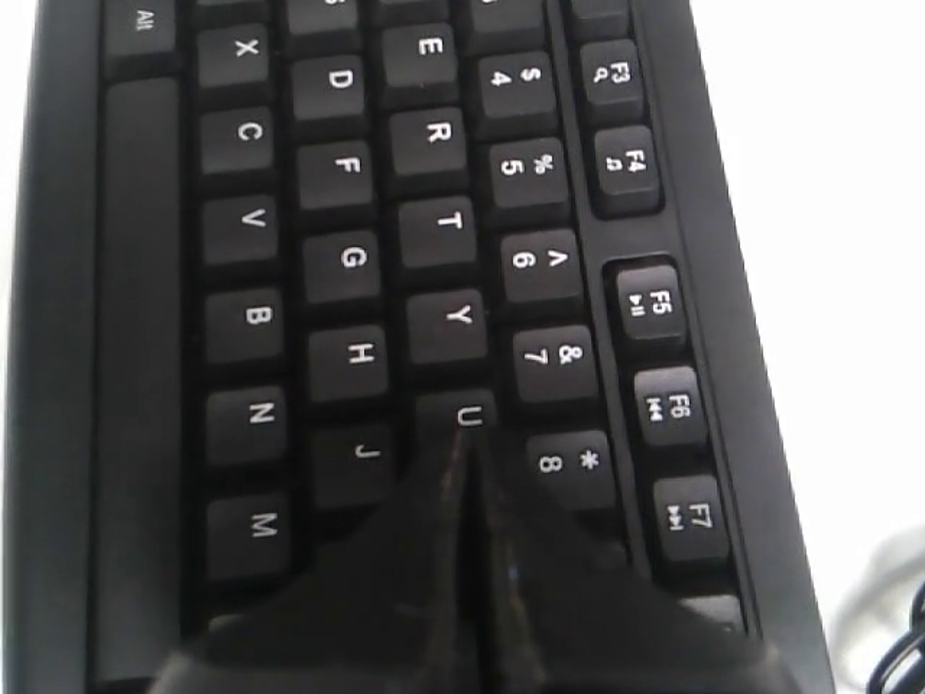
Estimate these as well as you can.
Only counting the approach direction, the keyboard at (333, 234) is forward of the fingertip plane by 3 centimeters.
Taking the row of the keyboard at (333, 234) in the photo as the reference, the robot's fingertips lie below it.
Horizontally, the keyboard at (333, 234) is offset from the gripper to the left.
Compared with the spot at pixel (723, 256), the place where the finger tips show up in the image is lower.
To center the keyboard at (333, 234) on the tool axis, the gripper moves 3 centimeters left and 4 centimeters up.
